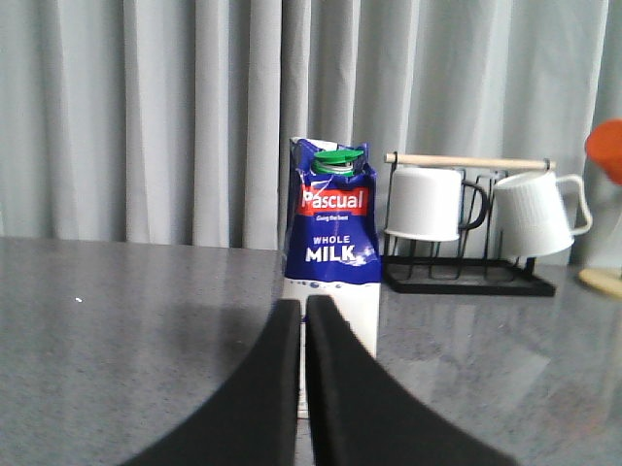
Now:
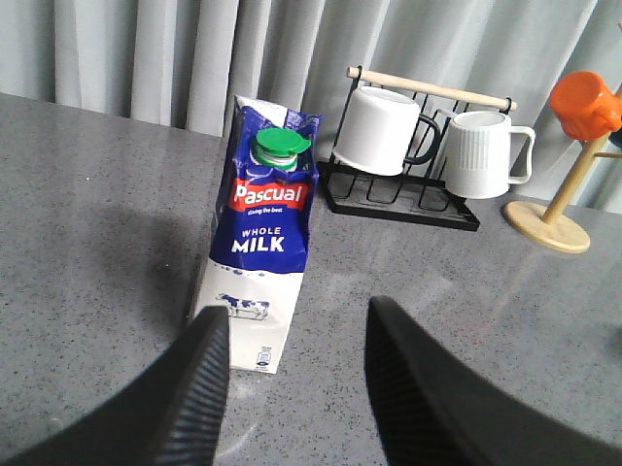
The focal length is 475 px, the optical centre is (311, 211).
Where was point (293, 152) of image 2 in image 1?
[349, 158]
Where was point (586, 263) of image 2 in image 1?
out of view
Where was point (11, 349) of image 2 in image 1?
[94, 413]
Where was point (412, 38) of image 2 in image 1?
[438, 132]
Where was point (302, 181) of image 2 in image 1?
[362, 184]
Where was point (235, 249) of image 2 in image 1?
[309, 257]
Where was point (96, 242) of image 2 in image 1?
[171, 329]
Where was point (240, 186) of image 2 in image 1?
[306, 192]
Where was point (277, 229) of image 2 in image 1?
[346, 238]
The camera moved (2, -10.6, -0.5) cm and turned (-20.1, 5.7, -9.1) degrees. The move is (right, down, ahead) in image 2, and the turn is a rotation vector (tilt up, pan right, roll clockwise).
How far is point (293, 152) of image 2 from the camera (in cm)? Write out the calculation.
Match in image 1: (349, 158)
Lens distortion: small
Corrected for the turn = (349, 158) rotated by (20.1, -5.7, 9.1) degrees = (326, -20)
Disparity in y = -20 - 152 = -172 px
Pixels from centre = -20 - 211 = -231 px
Depth = (focal length * move down - pixels from centre * move ahead) / disparity = (475 * (-10.6) - (-231) * (-0.5)) / (-172) = (-5035 - 115.5) / (-172) = -5150.5 / (-172) = 29.9 cm
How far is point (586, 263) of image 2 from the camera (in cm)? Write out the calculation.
Match in image 1: out of view, so can't triangulate
Depth by eye ≈ 70.4 cm
